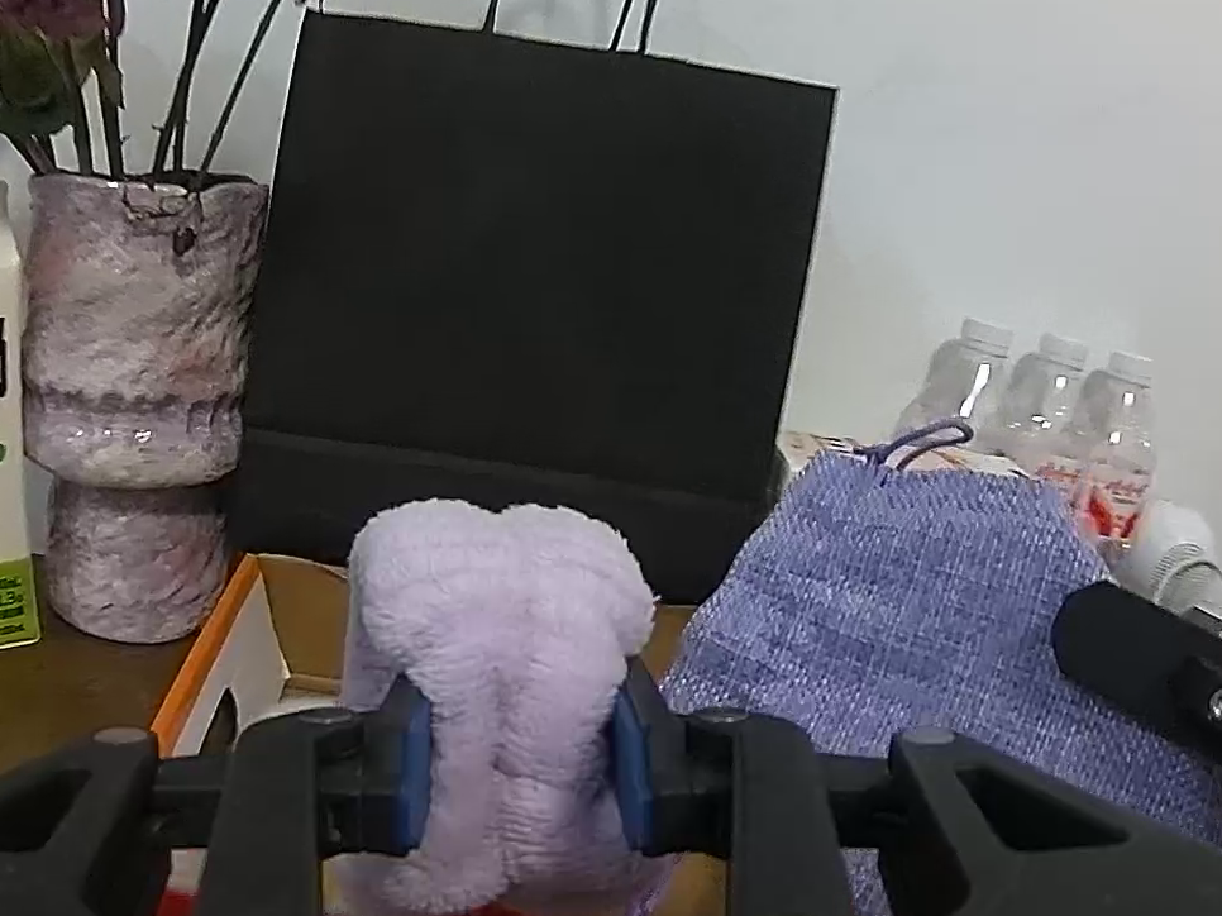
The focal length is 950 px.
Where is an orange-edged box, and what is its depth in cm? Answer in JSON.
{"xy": [210, 676], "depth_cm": 34.2}
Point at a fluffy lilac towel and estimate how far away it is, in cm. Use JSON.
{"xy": [501, 688], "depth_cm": 12.6}
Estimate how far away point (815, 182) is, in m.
0.403
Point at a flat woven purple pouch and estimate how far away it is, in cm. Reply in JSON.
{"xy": [925, 625], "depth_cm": 16.8}
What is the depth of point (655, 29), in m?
0.498
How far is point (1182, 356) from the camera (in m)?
0.559
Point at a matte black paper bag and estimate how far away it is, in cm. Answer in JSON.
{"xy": [545, 284], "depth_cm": 42.6}
